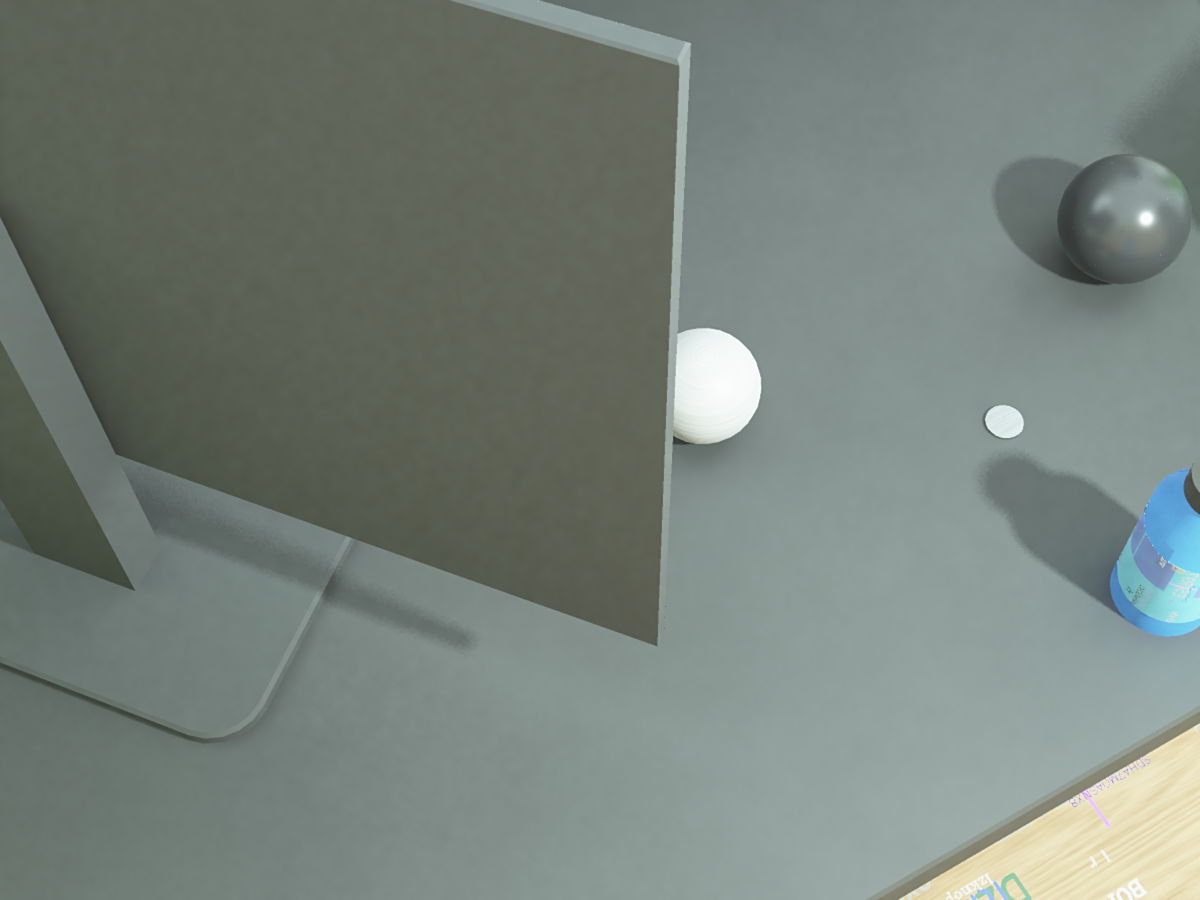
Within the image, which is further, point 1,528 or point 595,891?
point 1,528

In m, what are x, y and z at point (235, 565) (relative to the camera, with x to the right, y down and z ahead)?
(-0.174, 0.055, 0.851)

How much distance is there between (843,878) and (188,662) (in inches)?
12.34

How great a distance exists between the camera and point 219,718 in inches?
31.93

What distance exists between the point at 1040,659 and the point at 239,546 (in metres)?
0.383

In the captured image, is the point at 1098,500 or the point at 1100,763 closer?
the point at 1100,763

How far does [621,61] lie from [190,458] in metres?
0.374

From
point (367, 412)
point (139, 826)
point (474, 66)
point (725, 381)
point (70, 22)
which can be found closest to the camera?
point (474, 66)

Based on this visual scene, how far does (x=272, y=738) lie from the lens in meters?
0.817

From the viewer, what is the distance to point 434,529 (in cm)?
72.1

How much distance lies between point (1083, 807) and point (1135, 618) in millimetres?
676

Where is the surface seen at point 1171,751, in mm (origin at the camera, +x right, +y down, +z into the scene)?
(475, 251, 1483)

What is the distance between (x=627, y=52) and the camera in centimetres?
44.0

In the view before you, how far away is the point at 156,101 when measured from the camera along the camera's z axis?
21.18 inches

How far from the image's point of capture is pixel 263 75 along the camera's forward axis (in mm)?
506

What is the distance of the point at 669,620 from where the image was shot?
0.844 m

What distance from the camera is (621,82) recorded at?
0.450m

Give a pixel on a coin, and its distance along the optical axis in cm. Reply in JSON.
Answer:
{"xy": [1004, 422], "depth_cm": 89.5}
